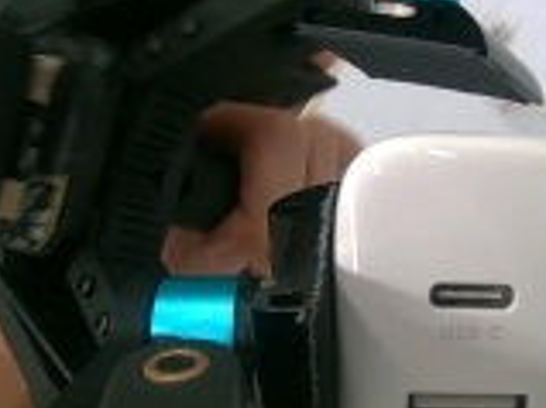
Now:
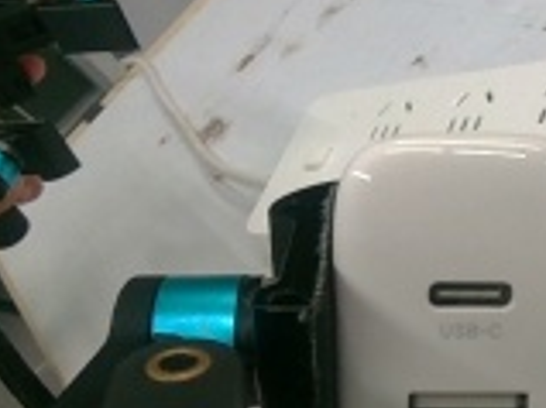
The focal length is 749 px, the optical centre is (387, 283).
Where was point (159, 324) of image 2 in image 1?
on the gripper
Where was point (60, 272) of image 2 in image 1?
hidden
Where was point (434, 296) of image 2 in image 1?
moved
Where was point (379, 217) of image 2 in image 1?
moved
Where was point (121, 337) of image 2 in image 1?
on the gripper
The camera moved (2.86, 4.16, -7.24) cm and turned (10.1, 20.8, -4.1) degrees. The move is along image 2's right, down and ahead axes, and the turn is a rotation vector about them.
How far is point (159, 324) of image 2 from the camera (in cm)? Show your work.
Same point in image 1: it moves with the camera, so can't triangulate
Depth ≈ 9.0 cm
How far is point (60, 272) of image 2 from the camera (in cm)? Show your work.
Same point in image 1: hidden, so can't triangulate
Depth ≈ 49.6 cm
